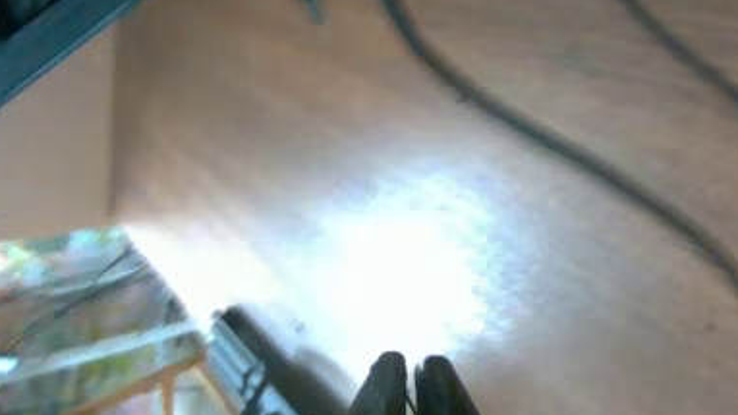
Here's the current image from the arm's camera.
- depth of the point at (6, 327)
[A] 55.3 inches [B] 92.4 inches [C] 154.1 inches
- B
- I want to know how far the point at (652, 261) is from the camera.
[A] 11.5 inches [B] 7.8 inches
- A
- Which sits further from the lens, the point at (203, 261) or the point at (49, 39)?
[A] the point at (203, 261) [B] the point at (49, 39)
- A
- Measure the straight-line distance from the point at (49, 39) to the point at (6, 327).
[A] 101.0 inches [B] 47.7 inches
- A
- Guess how far the point at (89, 361) is from the lens.
[A] 94.2 inches [B] 50.5 inches
- A
- Tell me if the point at (603, 373) is beyond 20 inches from the camera.
[A] No [B] Yes
- A
- Along the viewing direction, how far away is the point at (180, 128)?
[A] 11.8 inches [B] 17.8 inches [C] 26.8 inches
- C
